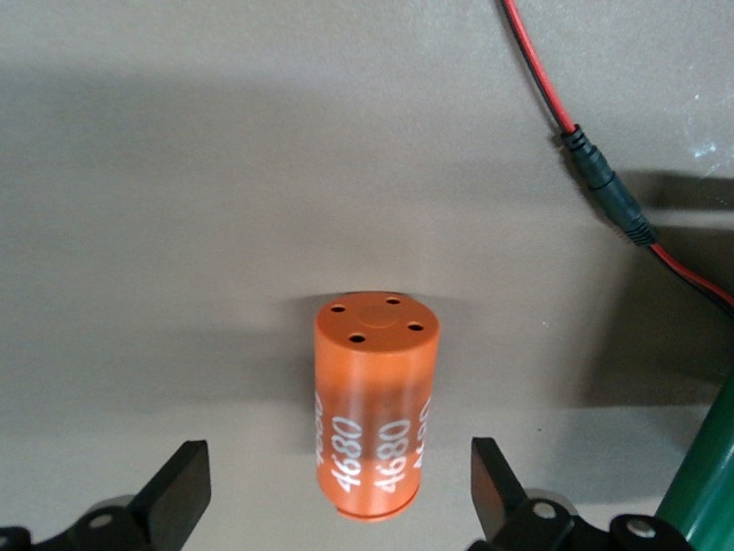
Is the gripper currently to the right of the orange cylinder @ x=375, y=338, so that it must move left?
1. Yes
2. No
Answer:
2
